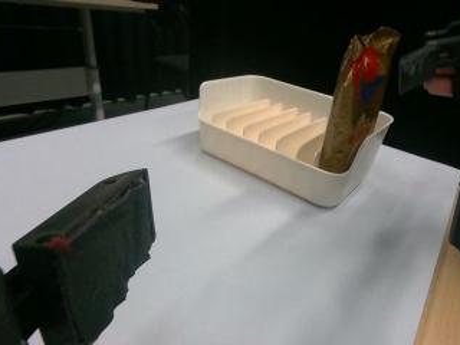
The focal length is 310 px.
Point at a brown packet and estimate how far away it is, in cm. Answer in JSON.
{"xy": [371, 49], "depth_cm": 28.6}
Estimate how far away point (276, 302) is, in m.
0.24
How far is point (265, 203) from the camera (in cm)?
35.4
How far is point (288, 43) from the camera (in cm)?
117.3
